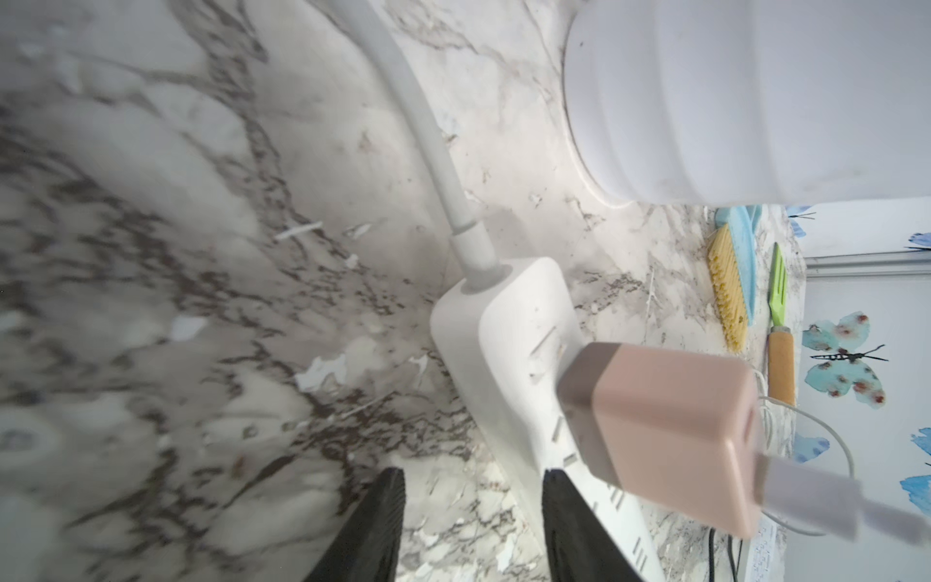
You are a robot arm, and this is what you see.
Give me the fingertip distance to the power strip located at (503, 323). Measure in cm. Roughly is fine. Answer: 5 cm
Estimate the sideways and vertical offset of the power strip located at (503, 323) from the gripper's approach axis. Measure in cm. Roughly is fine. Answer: right by 1 cm / up by 4 cm
